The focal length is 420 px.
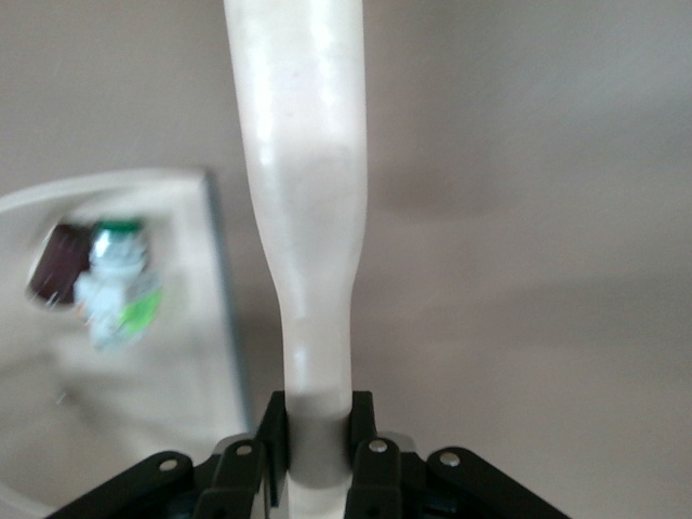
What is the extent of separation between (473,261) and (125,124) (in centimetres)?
21.7

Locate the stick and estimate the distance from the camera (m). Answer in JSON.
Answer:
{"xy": [308, 217], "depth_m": 0.135}

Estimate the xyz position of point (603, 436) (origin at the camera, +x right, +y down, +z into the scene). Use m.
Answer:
(0.150, 0.103, 0.244)

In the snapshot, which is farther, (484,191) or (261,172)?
(484,191)

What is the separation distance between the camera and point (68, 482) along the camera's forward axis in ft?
1.032

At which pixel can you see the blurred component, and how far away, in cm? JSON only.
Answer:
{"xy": [120, 285], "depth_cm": 25.3}

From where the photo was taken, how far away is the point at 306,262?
139 mm

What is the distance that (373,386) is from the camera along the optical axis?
10.35 inches

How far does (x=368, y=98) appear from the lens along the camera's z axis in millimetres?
216

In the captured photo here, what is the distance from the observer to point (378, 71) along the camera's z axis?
212 millimetres

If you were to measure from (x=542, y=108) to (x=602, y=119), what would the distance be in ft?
0.094

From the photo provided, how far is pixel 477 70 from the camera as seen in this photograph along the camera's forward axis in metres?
0.204

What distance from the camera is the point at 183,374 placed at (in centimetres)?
28.4

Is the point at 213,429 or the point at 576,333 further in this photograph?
the point at 213,429

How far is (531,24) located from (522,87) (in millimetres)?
28

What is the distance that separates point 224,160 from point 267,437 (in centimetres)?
16.7

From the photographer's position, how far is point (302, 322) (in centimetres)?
14.2

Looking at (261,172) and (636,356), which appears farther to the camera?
(636,356)

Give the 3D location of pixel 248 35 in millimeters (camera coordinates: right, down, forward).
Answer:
(-30, -68, 126)
